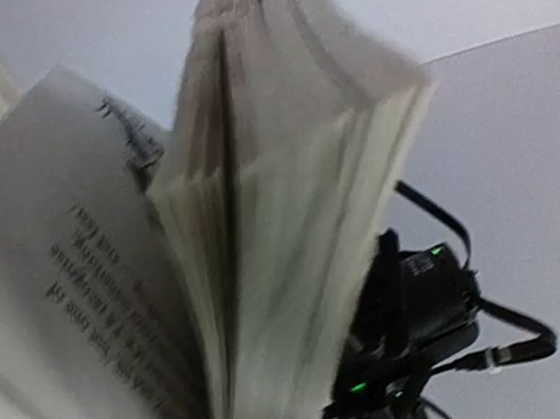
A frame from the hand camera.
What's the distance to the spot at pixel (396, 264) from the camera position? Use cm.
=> roughly 23.9 cm
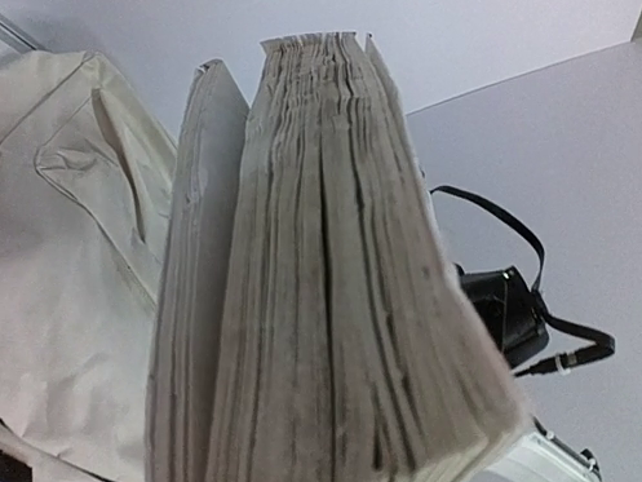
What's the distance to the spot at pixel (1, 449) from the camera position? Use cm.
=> roughly 21.0 cm
